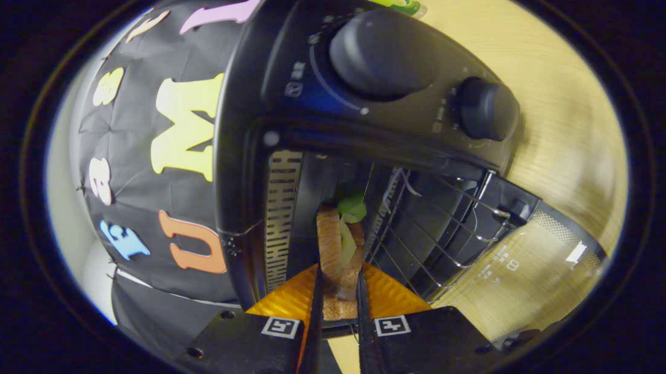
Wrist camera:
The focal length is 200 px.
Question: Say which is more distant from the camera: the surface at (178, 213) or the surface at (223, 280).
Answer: the surface at (223, 280)

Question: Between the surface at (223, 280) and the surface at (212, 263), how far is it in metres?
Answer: about 0.101m

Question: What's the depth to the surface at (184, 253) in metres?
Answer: about 0.575m

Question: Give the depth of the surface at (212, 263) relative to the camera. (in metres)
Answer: about 0.590m

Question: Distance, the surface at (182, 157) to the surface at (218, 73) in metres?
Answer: about 0.304m

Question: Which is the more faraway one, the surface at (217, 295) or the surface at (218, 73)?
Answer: the surface at (217, 295)

